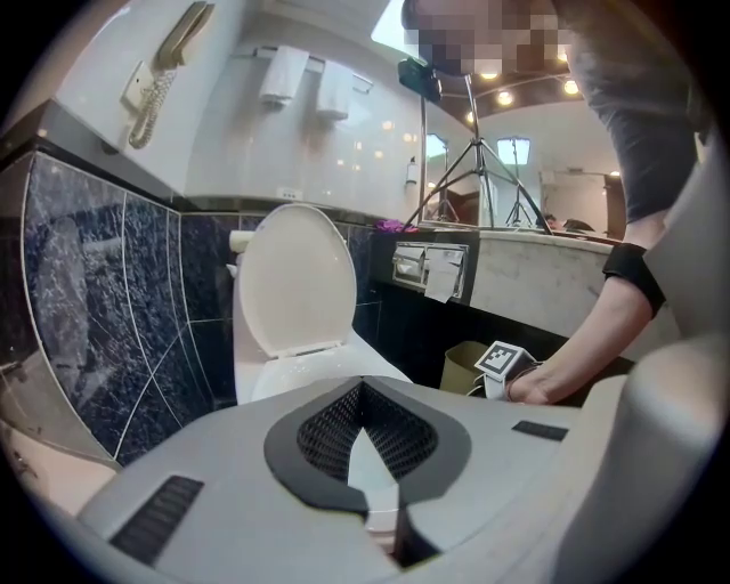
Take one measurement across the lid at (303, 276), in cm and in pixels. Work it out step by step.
Real size ≈ 34.4 cm
Edges: (240, 290), (352, 266)
Apparent size = √((352 − 240)² + (290 − 266)²) = 115 px
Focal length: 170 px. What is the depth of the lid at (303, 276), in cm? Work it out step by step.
Distance = focal length × real size / apparent size = 170 × 34.4 / 115 = 50.9 cm
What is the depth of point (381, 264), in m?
0.805
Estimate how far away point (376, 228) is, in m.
0.851
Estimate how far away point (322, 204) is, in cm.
68.6
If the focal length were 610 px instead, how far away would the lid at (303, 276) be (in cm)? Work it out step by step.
Distance = focal length × real size / apparent size = 610 × 34.4 / 115 = 182.5 cm
